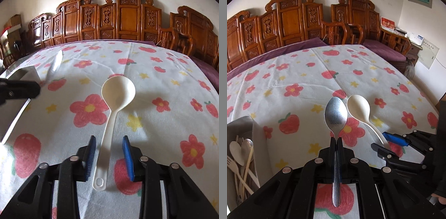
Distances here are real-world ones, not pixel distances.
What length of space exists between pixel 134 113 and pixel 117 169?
0.09 meters

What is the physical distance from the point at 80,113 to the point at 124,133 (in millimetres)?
75

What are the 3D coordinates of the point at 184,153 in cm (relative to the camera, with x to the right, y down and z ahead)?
(10.6, 6.1, 10.8)

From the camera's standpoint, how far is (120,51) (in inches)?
13.71

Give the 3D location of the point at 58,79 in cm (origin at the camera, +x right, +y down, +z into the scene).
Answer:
(-13.1, -8.0, 23.8)

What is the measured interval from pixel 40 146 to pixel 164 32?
1.01 m

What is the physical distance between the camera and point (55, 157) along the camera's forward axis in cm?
11.5

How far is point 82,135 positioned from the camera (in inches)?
5.38

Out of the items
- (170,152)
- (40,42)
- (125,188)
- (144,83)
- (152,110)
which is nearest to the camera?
(125,188)

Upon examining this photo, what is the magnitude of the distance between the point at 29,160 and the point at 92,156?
110 mm

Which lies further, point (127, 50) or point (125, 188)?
point (127, 50)

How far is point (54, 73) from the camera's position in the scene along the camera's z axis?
0.26 metres

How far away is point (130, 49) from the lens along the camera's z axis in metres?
0.36

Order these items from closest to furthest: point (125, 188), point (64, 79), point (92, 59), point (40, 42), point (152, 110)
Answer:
point (125, 188)
point (152, 110)
point (64, 79)
point (92, 59)
point (40, 42)

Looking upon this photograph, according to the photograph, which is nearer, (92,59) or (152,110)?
(152,110)

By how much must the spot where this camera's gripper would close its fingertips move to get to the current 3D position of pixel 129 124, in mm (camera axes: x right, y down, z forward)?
(28, -21, 18)

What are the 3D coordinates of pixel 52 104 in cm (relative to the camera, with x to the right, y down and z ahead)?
(-11.0, -1.0, 17.9)

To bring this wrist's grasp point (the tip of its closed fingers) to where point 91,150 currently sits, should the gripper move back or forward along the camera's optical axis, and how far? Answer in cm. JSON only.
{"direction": "back", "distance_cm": 3.5}

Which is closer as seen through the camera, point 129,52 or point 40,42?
point 129,52

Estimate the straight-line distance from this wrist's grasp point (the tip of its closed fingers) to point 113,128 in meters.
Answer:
0.02

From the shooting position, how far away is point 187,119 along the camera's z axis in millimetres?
144

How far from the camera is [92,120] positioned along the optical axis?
0.499ft

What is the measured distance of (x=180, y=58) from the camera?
341 millimetres

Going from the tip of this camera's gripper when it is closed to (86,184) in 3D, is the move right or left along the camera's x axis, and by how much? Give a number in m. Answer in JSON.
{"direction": "left", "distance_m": 0.027}

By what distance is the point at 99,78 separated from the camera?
22.4 cm

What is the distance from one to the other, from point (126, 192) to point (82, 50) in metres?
0.47

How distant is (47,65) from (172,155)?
441 mm
